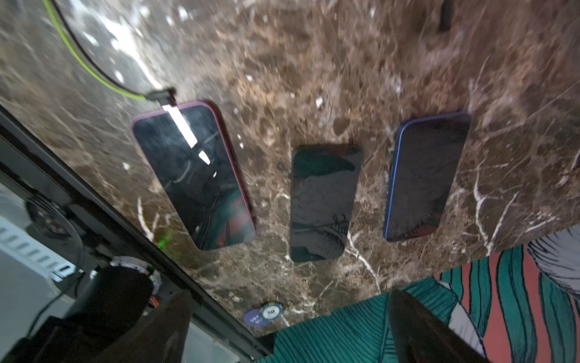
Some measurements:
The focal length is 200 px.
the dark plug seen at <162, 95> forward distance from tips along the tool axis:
10.9 cm.
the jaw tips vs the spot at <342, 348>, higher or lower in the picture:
Higher.
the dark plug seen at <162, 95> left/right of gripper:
Left.
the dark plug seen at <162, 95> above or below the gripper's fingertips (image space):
Above.
